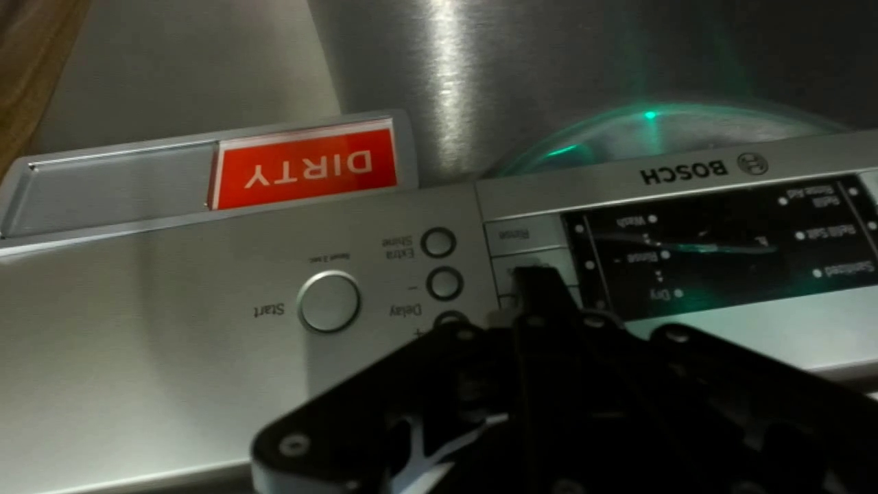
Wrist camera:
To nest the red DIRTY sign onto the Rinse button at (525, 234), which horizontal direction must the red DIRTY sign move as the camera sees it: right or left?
right
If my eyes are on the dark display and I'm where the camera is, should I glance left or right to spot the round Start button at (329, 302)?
left
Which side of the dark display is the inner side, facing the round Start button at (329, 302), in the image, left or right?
left
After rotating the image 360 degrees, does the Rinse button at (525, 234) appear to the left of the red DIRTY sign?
no
